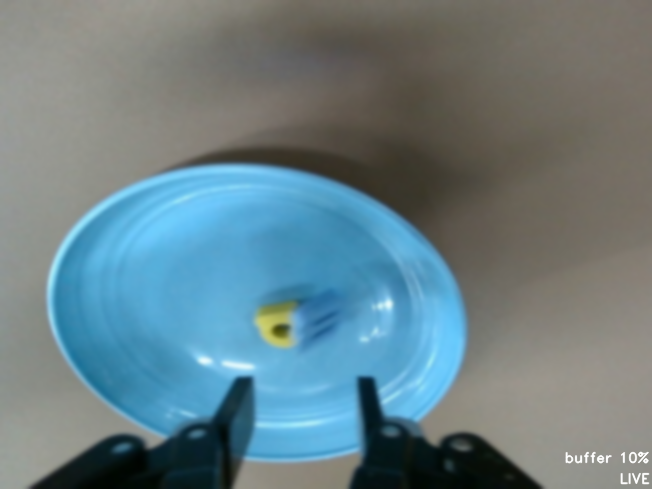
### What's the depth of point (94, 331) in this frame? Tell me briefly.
Roughly 19.7 centimetres from the viewpoint.

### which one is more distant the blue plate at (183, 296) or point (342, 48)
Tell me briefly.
Looks like the blue plate at (183, 296).

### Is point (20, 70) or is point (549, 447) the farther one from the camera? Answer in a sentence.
The more distant is point (549, 447).

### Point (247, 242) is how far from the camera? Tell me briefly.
18.1 centimetres, roughly.

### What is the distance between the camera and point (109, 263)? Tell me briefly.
18.0 centimetres or so.

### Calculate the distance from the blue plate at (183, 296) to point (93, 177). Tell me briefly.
6.9 centimetres or so.

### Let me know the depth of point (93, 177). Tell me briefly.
Estimated at 17.1 centimetres.

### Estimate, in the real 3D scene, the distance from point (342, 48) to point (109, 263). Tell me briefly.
Just about 13.7 centimetres.

